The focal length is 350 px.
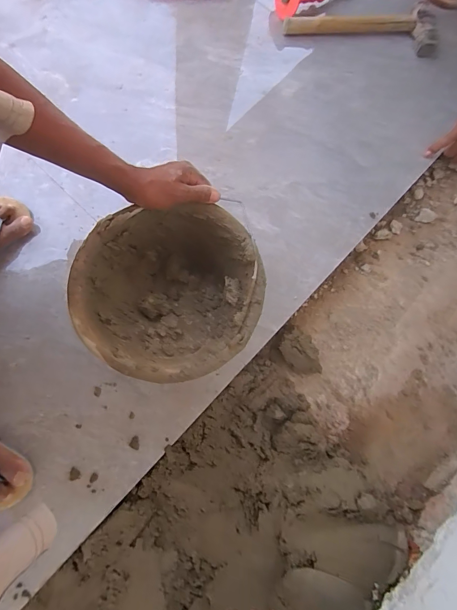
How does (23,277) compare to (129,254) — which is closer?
(129,254)

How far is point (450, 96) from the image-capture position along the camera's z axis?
0.780 m

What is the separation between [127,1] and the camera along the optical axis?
730mm

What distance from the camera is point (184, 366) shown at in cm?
44.4

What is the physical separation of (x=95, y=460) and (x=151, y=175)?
0.457 m

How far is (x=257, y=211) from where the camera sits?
675 millimetres

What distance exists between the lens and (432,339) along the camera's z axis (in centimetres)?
73.3

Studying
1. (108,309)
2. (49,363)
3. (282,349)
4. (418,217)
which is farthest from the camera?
(418,217)

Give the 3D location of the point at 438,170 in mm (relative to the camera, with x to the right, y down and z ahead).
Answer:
(416, -280, 793)

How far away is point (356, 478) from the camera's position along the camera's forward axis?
0.624 metres

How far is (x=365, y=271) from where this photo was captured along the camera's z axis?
0.741m

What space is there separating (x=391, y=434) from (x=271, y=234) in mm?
417

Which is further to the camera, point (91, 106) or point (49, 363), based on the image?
point (91, 106)

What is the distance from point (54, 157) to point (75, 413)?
0.409 meters

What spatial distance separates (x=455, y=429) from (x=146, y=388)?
1.818ft

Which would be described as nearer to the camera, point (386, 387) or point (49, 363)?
point (49, 363)

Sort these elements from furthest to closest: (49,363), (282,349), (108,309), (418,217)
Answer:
(418,217) → (282,349) → (49,363) → (108,309)

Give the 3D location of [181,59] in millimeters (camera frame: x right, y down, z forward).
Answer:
(-111, -538, 728)

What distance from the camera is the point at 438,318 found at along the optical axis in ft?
2.438

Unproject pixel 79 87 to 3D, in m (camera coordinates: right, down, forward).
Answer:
(-0.318, -0.459, 0.663)

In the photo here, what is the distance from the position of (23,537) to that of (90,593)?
0.425 meters

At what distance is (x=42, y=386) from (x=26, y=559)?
391 millimetres

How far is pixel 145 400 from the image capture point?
0.584 m
